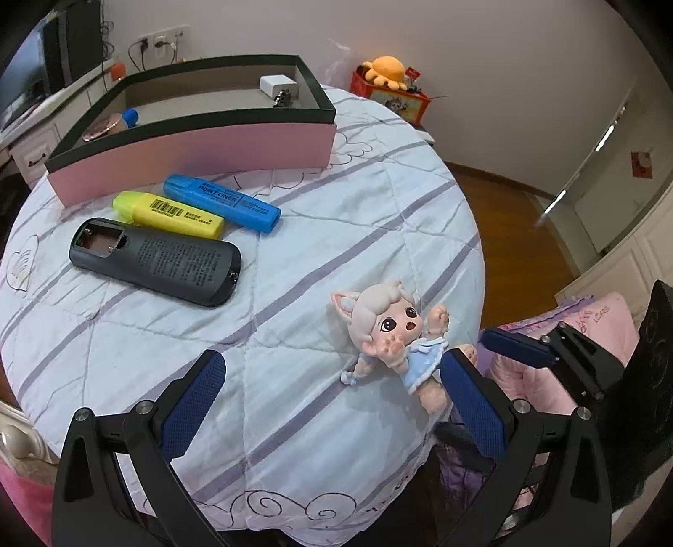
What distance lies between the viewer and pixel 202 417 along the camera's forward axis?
0.275 ft

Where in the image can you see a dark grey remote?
[156, 261]

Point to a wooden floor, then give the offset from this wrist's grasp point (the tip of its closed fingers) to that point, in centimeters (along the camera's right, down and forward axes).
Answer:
[505,236], offset (112.1, -29.3, 123.9)

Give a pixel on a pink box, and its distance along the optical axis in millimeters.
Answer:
[202,143], 170 millimeters

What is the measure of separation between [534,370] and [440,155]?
1553mm

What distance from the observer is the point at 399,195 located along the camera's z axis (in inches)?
8.67

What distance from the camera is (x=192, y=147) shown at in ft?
0.557

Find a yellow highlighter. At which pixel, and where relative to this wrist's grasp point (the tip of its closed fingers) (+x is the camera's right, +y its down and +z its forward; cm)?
(168,213), offset (-11.4, -8.0, 2.4)

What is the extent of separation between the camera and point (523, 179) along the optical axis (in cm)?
174.9

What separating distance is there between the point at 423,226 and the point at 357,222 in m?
0.060

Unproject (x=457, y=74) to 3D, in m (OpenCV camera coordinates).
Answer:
(0.685, -1.090, 0.951)

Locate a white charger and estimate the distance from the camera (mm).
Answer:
[278, 84], 270 mm

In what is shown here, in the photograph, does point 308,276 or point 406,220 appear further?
point 406,220

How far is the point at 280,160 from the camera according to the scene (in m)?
0.205

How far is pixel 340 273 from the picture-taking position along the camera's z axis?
0.545 feet

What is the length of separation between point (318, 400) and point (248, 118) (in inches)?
7.77

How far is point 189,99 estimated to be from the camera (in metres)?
0.264

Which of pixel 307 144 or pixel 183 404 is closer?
pixel 183 404

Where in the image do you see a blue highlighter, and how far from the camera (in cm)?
(223,202), 16.7 cm

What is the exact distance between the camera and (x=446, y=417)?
0.450 feet

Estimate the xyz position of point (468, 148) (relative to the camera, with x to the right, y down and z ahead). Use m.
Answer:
(0.951, -0.877, 1.436)

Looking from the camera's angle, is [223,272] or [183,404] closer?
[183,404]

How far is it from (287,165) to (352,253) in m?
0.105
